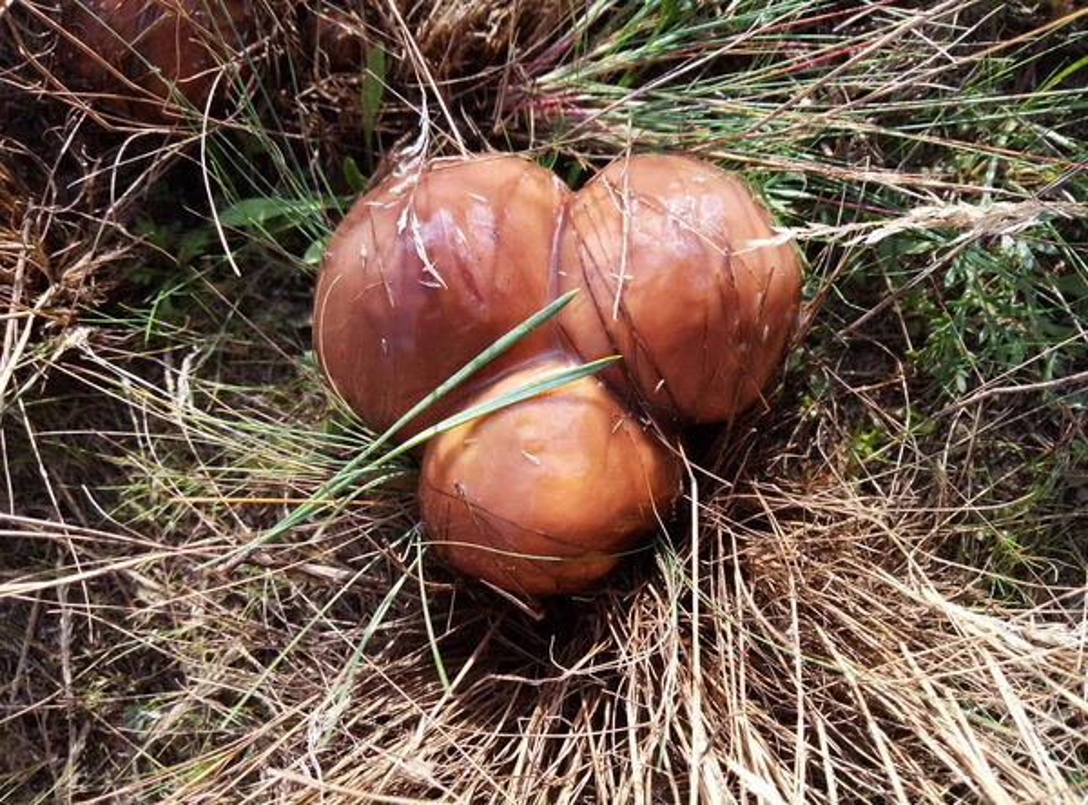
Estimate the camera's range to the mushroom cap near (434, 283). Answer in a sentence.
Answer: The mushroom cap near (434, 283) is at a depth of 33.2 cm.
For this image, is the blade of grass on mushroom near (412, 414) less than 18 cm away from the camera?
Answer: No.
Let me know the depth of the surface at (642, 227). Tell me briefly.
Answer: The camera depth at the surface at (642, 227) is 33.3 cm.
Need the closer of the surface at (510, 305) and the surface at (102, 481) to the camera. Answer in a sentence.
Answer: Comparing how far the surface at (510, 305) and the surface at (102, 481) are from the camera, the nearer is the surface at (510, 305).
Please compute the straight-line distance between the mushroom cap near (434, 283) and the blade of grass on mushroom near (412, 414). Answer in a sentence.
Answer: The real-world distance between the mushroom cap near (434, 283) and the blade of grass on mushroom near (412, 414) is approximately 3.2 cm.
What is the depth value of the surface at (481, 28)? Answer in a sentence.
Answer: In this image, the depth of the surface at (481, 28) is roughly 40.5 cm.
